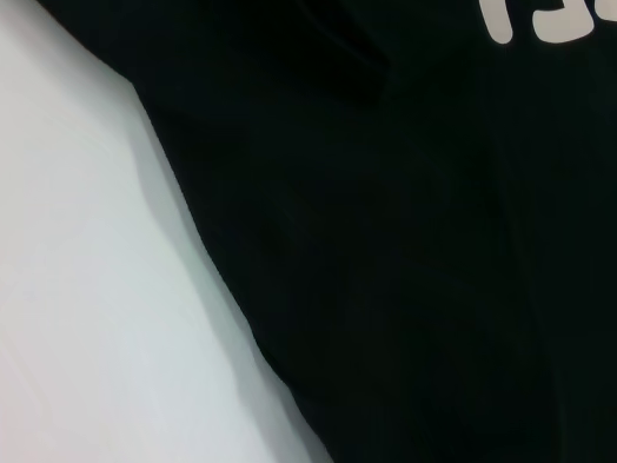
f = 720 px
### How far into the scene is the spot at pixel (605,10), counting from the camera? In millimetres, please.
294

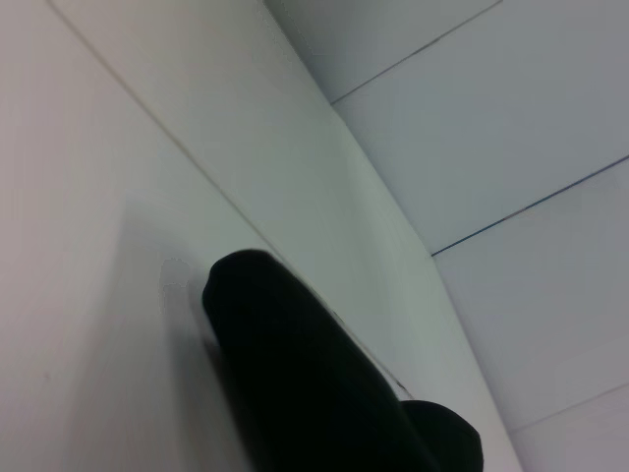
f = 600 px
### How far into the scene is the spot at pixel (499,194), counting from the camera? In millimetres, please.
1125

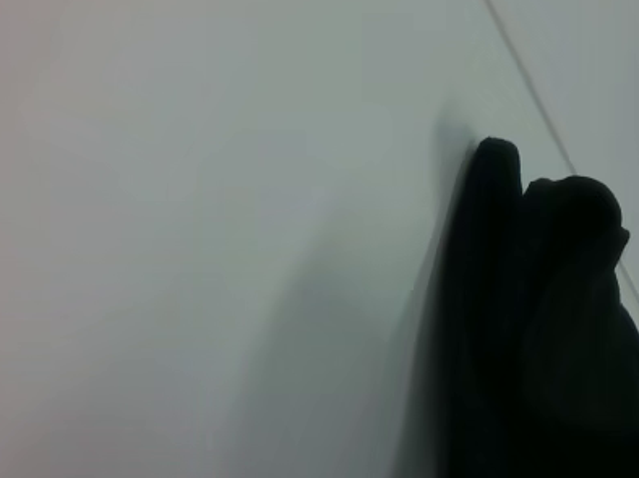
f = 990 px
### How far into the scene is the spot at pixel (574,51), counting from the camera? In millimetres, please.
424

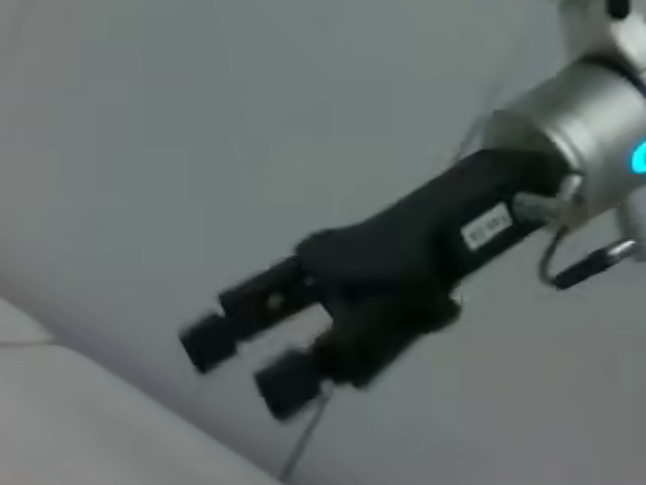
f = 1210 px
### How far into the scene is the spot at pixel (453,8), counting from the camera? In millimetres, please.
915

